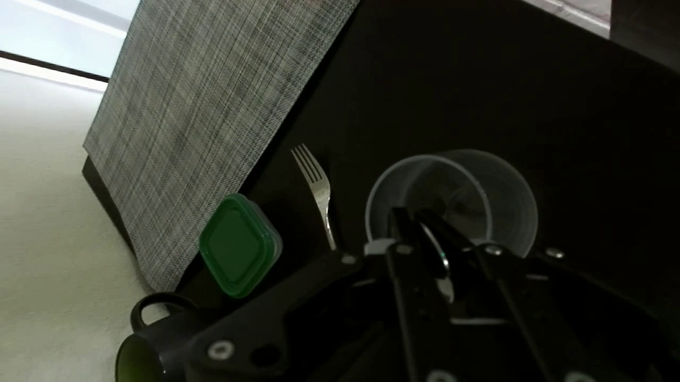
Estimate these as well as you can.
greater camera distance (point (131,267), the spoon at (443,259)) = point (131,267)
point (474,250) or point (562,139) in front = point (474,250)
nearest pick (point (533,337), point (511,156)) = point (533,337)
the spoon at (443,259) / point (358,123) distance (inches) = 9.4
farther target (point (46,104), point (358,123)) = point (46,104)
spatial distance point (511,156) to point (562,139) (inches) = 1.3
